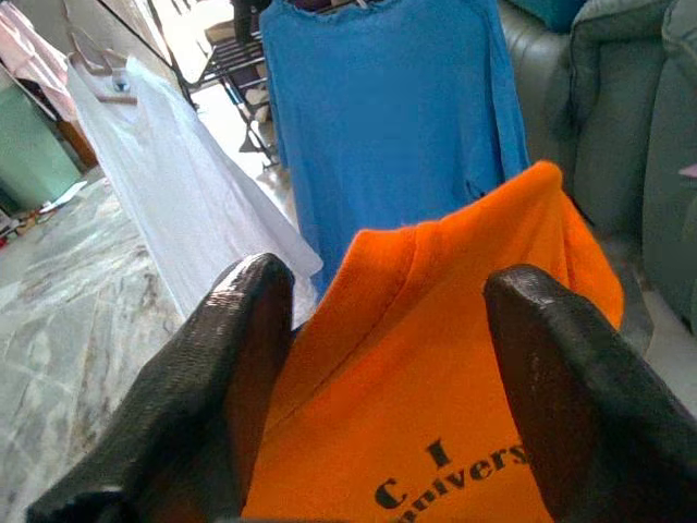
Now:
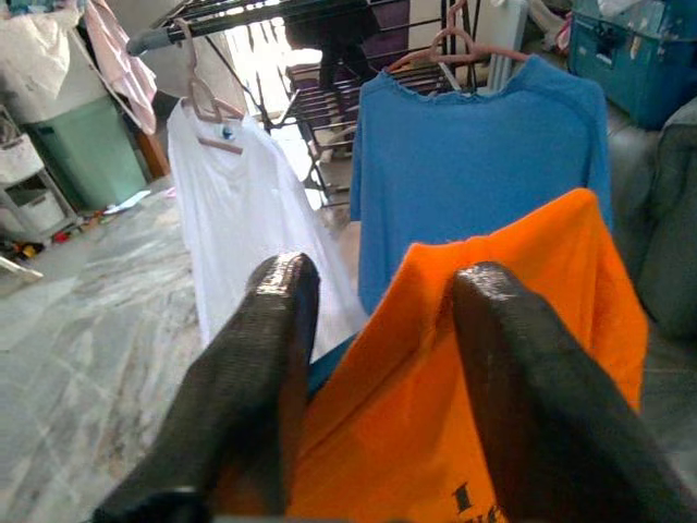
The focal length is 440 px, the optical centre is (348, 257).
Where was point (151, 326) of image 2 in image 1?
[107, 315]
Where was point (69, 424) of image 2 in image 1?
[35, 424]
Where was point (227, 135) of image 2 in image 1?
[121, 87]
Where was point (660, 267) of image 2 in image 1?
[589, 169]
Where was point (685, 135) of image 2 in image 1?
[592, 30]
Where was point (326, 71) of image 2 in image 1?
[240, 22]
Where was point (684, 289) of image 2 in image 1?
[612, 185]
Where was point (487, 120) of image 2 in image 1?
[387, 32]
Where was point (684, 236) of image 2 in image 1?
[606, 134]
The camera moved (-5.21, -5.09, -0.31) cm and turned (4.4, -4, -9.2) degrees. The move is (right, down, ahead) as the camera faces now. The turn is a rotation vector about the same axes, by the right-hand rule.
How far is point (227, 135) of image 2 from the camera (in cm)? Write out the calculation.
In image 1: (121, 87)
Lens distortion: small
Corrected for the turn = (121, 87) rotated by (-4.4, 4, 9.2) degrees = (190, 100)
Parallax in x = 190 - 227 = -37 px
Pixels from centre = 190 - 348 = -158 px
Depth = (focal length × move right - pixels from centre × move ahead) / parallax = (440 × (-5.21) - (-158) × (-0.31)) / (-37) = (-2292.4 - 48.98) / (-37) = -2341.38 / (-37) = 63.3 cm
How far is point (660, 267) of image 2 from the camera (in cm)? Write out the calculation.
In image 1: (589, 169)
Lens distortion: small
Corrected for the turn = (589, 169) rotated by (-4.4, 4, 9.2) degrees = (637, 244)
Parallax in x = 637 - 660 = -23 px
Pixels from centre = 637 - 348 = 289 px
Depth = (focal length × move right - pixels from centre × move ahead) / parallax = (440 × (-5.21) - 289 × (-0.31)) / (-23) = (-2292.4 - (-89.59)) / (-23) = -2202.81 / (-23) = 95.8 cm
